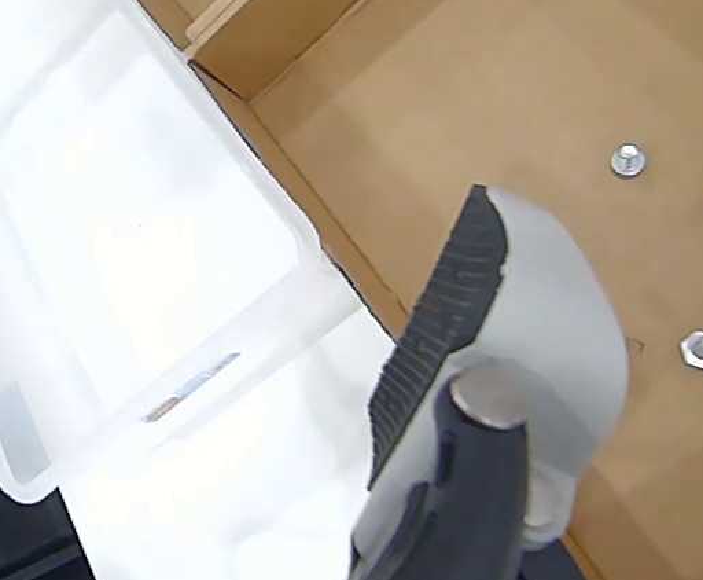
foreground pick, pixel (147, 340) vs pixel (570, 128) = pixel (570, 128)
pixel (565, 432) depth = 8.8 cm
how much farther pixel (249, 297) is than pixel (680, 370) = 6.6 cm
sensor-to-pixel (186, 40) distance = 34.0 cm
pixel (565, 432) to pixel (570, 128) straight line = 27.1 cm
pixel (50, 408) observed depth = 36.2 cm
